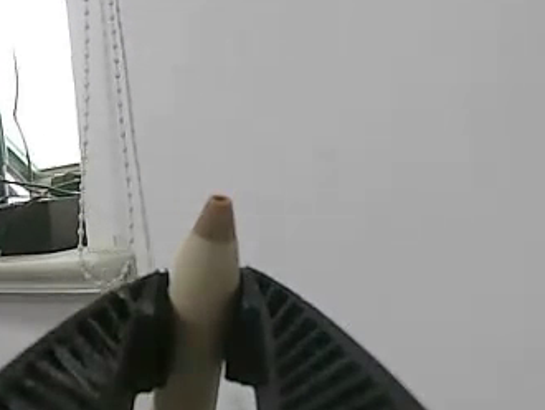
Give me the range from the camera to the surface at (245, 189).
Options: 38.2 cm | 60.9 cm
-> 60.9 cm
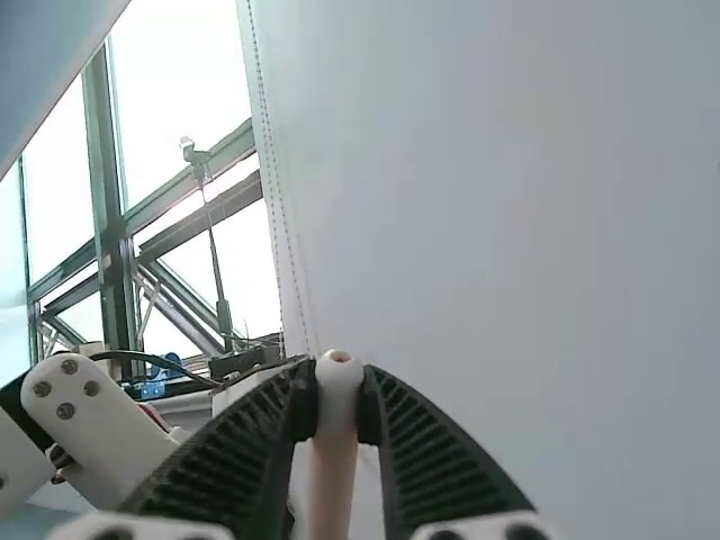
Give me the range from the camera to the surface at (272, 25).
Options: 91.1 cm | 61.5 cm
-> 91.1 cm
